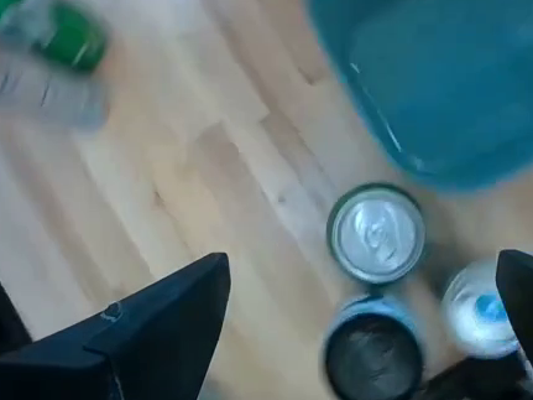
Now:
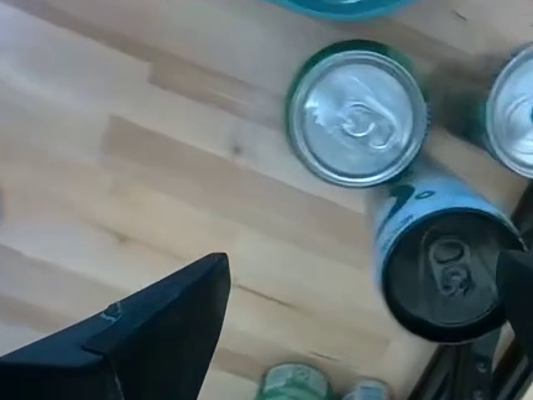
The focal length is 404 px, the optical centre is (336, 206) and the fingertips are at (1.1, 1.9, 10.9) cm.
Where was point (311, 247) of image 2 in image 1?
[278, 297]
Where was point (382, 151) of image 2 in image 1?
[379, 263]
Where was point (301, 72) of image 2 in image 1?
[363, 187]
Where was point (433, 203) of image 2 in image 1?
[390, 311]
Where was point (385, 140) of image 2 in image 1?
[385, 258]
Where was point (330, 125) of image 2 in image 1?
[360, 228]
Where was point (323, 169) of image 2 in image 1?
[338, 248]
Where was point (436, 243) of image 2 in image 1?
[378, 334]
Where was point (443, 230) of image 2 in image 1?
[386, 329]
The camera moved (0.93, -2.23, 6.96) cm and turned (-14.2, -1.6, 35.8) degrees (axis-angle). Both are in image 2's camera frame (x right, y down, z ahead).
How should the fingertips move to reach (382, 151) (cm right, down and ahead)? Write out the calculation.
In image 1: (379, 263)
Lens distortion: small
Without the rotation = (379, 263) rotated by (14.2, 1.6, -35.8) degrees = (385, 129)
Shift in y = 129 - 151 = -22 px
Pixels from centre = 129 - 206 = -77 px
Depth = (focal length * move down - pixels from centre * move ahead) / shift = (404 * (-2.23) - (-77) * 6.96) / (-22) = (-900.92 - (-535.92)) / (-22) = -365 / (-22) = 16.6 cm
Right of the camera = (x - centre x) * depth / focal length = (382 - 336) * 16.6 / 404 = 1.9 cm
Down from the camera = (y - centre y) * depth / focal length = (151 - 206) * 16.6 / 404 = -2.3 cm
From the fingertips = (right, down, depth) - fingertips = (1.9, -2.3, 16.6) - (1.1, 1.9, 10.9) = (0.8, -4.2, 5.7) cm
Would closing now pinch that exact spot? no
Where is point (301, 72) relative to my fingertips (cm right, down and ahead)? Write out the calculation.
In image 1: (363, 187)
Lens distortion: small
Without the rotation = (363, 187) rotated by (14.2, 1.6, -35.8) degrees = (327, 73)
Shift in x = 327 - 301 = 26 px
Pixels from centre = 327 - 336 = -9 px
Depth = (focal length * move right - pixels from centre * move ahead) / shift = (404 * 0.93 - (-9) * 6.96) / 26 = (375.72 - (-62.64)) / 26 = 438.36 / 26 = 16.9 cm
Right of the camera = (x - centre x) * depth / focal length = (301 - 336) * 16.9 / 404 = -1.5 cm
Down from the camera = (y - centre y) * depth / focal length = (72 - 206) * 16.9 / 404 = -5.6 cm
From the fingertips = (right, down, depth) - fingertips = (-1.5, -5.6, 16.9) - (1.1, 1.9, 10.9) = (-2.6, -7.5, 6.0) cm
Would closing now pinch that exact spot? no
